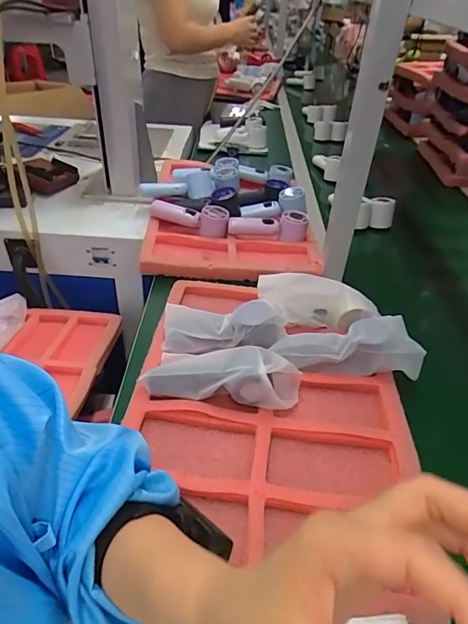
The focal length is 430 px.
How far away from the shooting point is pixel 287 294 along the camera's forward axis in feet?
2.13

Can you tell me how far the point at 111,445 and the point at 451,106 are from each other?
1.20m

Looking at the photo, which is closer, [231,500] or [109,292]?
[231,500]

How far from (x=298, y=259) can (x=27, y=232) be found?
1.757 ft

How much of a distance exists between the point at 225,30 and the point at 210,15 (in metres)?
0.16

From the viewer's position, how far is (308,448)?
50.9 centimetres

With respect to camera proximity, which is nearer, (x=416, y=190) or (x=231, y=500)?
(x=231, y=500)

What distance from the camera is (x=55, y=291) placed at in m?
0.91

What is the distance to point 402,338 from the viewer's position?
0.56 meters

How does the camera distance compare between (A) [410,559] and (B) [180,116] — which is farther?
(B) [180,116]

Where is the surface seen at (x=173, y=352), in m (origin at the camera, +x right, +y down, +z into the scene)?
(-0.084, 0.057, 0.599)

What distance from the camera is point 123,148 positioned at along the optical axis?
0.97 metres

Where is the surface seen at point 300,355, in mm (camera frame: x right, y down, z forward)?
(88, 59, 584)

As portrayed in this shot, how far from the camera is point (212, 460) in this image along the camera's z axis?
1.620ft

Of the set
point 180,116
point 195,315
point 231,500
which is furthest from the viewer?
point 180,116

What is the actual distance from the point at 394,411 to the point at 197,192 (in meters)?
0.62

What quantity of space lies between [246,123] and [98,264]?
0.78 m

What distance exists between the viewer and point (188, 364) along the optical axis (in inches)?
21.38

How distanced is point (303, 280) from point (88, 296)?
1.639 ft

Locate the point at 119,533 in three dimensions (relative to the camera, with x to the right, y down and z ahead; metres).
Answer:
(-0.077, 0.149, 0.284)

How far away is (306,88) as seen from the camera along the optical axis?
2.00 meters

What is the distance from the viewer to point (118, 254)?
877mm

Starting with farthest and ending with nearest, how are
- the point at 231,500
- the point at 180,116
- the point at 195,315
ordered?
the point at 180,116, the point at 195,315, the point at 231,500
